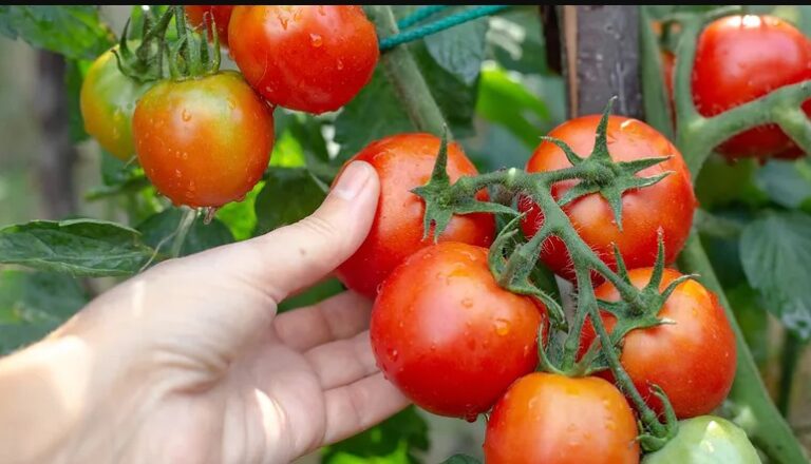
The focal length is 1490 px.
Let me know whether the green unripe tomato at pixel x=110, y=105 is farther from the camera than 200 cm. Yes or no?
No.

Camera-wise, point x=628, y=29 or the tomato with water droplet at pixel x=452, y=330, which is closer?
The tomato with water droplet at pixel x=452, y=330 is closer to the camera.

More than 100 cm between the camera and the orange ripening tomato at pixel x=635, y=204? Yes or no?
No.

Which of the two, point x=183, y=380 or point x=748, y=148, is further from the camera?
Looks like point x=748, y=148.

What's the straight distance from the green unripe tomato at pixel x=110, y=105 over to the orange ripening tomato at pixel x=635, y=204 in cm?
Roughly 24.3 cm.

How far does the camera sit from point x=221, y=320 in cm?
63.4 cm from the camera.

